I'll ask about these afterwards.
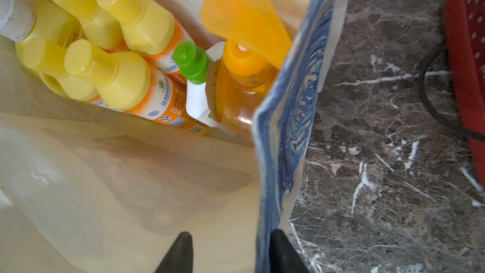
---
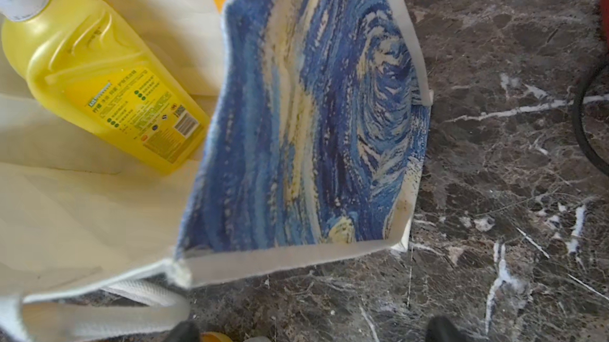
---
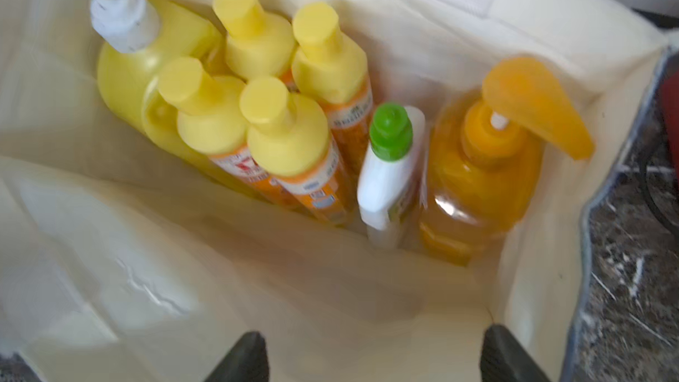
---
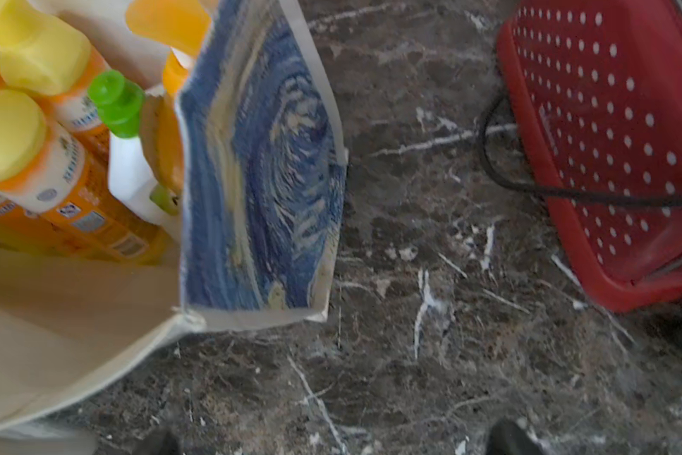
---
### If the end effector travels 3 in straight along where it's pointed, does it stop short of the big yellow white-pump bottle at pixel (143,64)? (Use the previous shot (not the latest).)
Yep.

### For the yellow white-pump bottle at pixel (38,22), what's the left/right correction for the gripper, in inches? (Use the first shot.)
left: 7.6

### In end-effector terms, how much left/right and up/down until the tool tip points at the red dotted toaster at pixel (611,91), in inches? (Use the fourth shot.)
right: 6.9, up: 0.0

